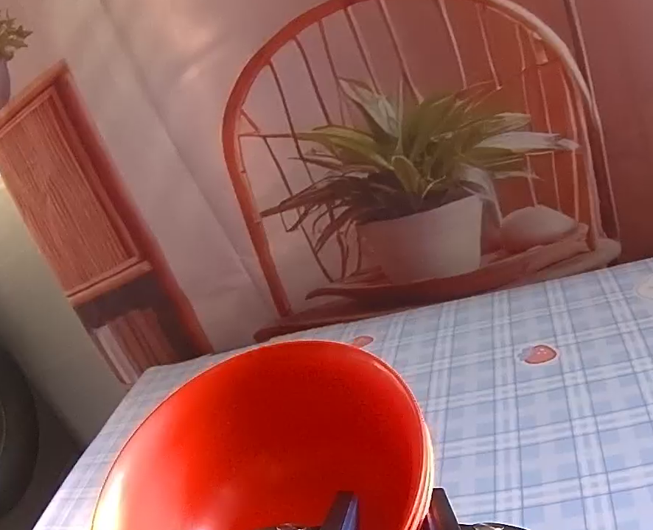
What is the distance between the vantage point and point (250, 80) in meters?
0.59

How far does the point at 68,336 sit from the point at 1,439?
1.066 ft

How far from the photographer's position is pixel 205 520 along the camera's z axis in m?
0.19

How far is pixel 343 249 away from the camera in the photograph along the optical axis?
66.1 centimetres

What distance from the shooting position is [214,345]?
757mm

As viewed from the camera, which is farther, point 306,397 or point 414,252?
point 414,252

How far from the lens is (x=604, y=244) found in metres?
0.60

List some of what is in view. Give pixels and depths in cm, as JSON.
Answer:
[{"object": "backdrop", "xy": [413, 80], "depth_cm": 55.9}]

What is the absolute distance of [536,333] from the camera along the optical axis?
1.412 ft

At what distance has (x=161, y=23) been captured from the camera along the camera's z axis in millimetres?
578

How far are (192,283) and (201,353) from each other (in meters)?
0.11

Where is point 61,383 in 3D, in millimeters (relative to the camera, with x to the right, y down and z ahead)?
(-738, 291, 1374)

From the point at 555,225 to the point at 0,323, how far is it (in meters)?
1.39

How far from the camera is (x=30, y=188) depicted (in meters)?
0.70

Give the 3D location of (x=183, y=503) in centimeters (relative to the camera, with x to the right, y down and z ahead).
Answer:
(-5.7, 8.8, 19.1)

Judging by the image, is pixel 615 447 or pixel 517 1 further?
pixel 517 1

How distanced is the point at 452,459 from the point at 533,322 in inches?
6.49

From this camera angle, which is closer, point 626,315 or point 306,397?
point 306,397
